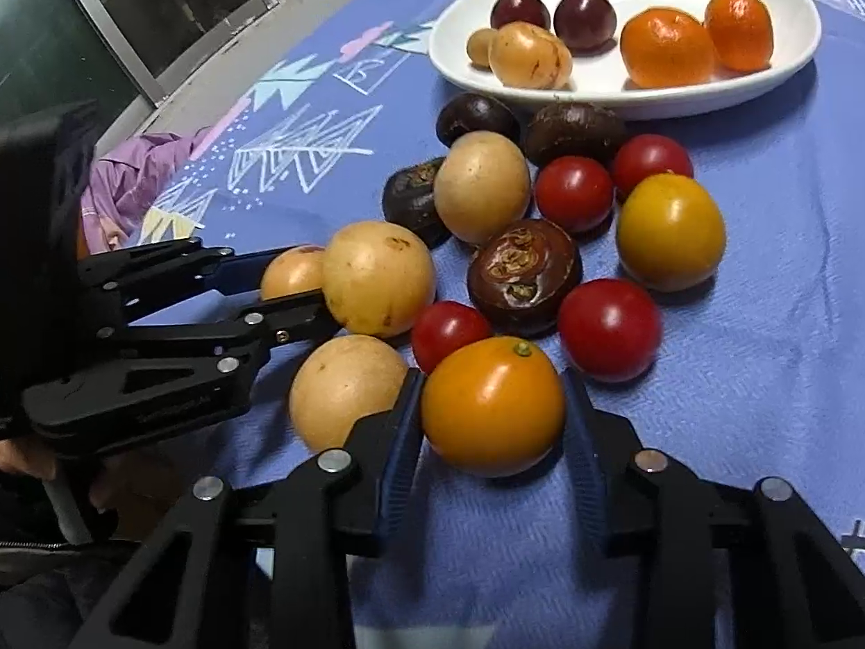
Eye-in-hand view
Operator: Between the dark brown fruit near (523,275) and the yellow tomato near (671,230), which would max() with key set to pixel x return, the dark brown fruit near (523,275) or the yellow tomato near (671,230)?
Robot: The yellow tomato.
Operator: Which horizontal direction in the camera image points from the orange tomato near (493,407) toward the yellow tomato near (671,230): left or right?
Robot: Right.
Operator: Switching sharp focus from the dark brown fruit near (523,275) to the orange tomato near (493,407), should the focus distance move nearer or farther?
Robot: Nearer.
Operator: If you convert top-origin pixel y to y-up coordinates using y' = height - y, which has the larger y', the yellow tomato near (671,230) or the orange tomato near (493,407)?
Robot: The yellow tomato.
